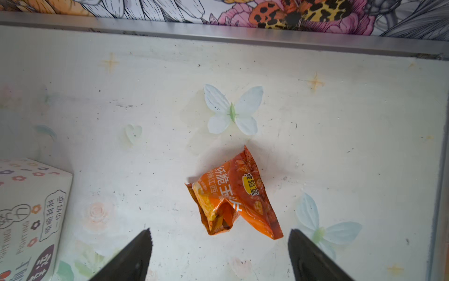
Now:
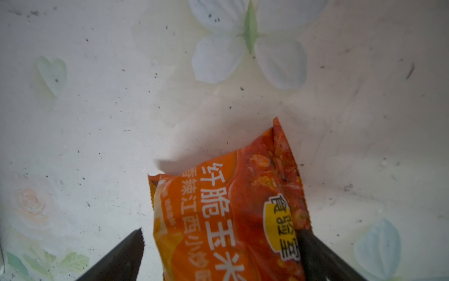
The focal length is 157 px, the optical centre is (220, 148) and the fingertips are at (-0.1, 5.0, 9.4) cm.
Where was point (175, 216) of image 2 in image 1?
[206, 186]
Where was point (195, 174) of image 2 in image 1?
[212, 171]
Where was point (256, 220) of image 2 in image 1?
[240, 183]
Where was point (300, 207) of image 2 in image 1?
[258, 179]
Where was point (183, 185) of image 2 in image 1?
[208, 175]
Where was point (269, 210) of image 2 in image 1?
[244, 178]
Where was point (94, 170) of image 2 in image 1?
[148, 184]
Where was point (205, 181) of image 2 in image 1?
[217, 173]
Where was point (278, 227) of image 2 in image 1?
[249, 184]
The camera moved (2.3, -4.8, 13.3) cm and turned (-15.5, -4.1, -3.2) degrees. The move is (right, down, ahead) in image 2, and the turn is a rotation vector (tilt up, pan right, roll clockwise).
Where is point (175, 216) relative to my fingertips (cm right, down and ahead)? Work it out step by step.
Match in image 1: (206, 186)
Lens distortion: small
Without the rotation = (206, 186) rotated by (15.5, 4.1, 3.2) degrees = (217, 142)
Disparity in y = 142 - 216 = -74 px
Pixels from centre = 142 - 148 = -6 px
Depth = (focal length × move down - pixels from centre × move ahead) / disparity = (157 × (-4.8) - (-6) × 13.3) / (-74) = (-753.6 - (-79.8)) / (-74) = -673.8 / (-74) = 9.1 cm
Right of the camera ≈ -2.6 cm
Down from the camera ≈ 3.6 cm
Offset = (right, down, depth) - fingertips = (-2.6, 3.6, 9.1) - (-0.1, 5.0, 9.4) = (-2.5, -1.4, -0.3) cm
If I closed now, would that point be between the fingertips? maybe
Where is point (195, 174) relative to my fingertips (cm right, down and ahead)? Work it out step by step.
Match in image 1: (212, 171)
Lens distortion: small
Without the rotation = (212, 171) rotated by (15.5, 4.1, 3.2) degrees = (223, 128)
Disparity in y = 128 - 174 = -46 px
Pixels from centre = 128 - 148 = -20 px
Depth = (focal length × move down - pixels from centre × move ahead) / disparity = (157 × (-4.8) - (-20) × 13.3) / (-46) = (-753.6 - (-266)) / (-46) = -487.6 / (-46) = 10.6 cm
Right of the camera ≈ -1.7 cm
Down from the camera ≈ 1.6 cm
Offset = (right, down, depth) - fingertips = (-1.7, 1.6, 10.6) - (-0.1, 5.0, 9.4) = (-1.6, -3.4, 1.2) cm
If I closed now, would that point be between the fingertips? no
